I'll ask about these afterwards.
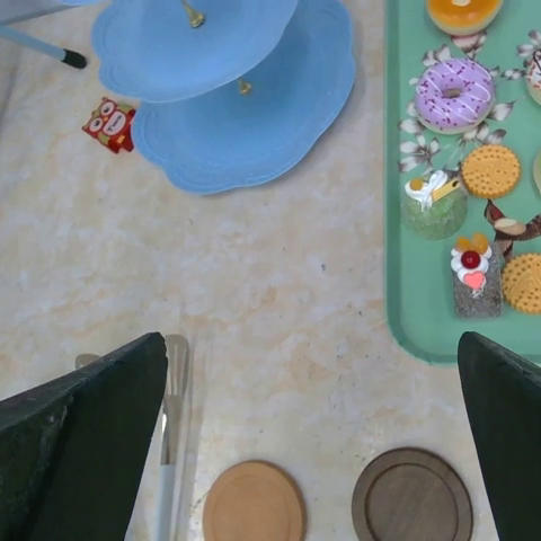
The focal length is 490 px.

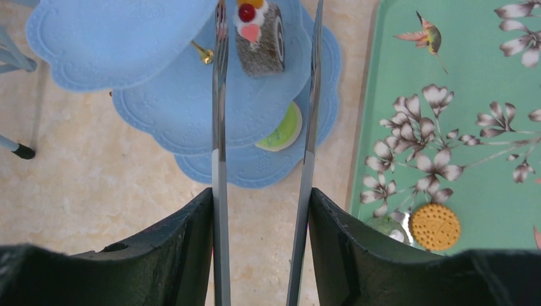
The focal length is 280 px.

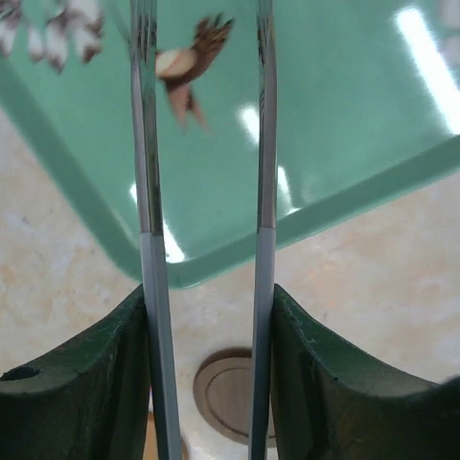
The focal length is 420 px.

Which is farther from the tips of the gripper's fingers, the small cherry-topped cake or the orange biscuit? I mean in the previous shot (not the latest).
the orange biscuit
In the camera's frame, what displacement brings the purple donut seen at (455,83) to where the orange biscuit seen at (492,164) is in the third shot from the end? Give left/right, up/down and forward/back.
27 mm right / 73 mm down / 13 mm back
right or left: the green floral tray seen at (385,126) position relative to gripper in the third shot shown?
right
